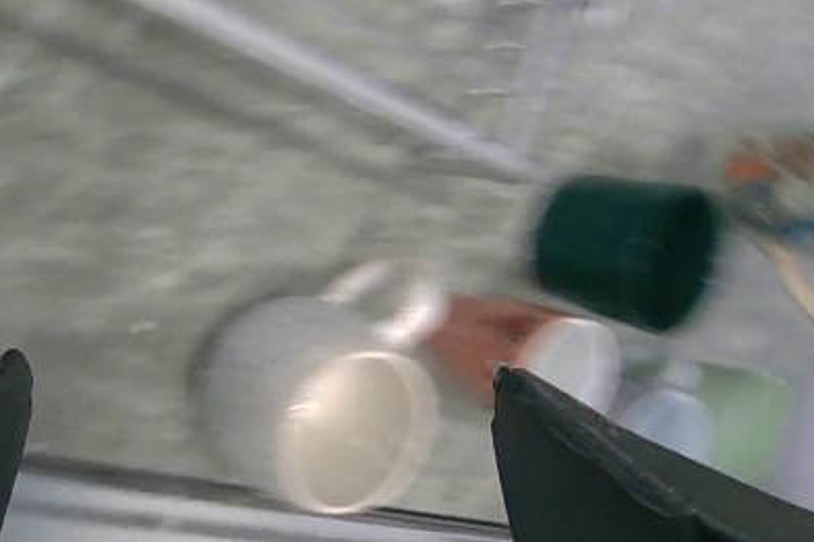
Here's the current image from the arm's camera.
Hit the dark green mug at (622, 247) from its left side, as seen in the image: would it move toward the picture's middle?
No.
In the camera view, does sliding the dark green mug at (622, 247) away from the cream mug at (320, 406) mean moving it left or right?
Right.
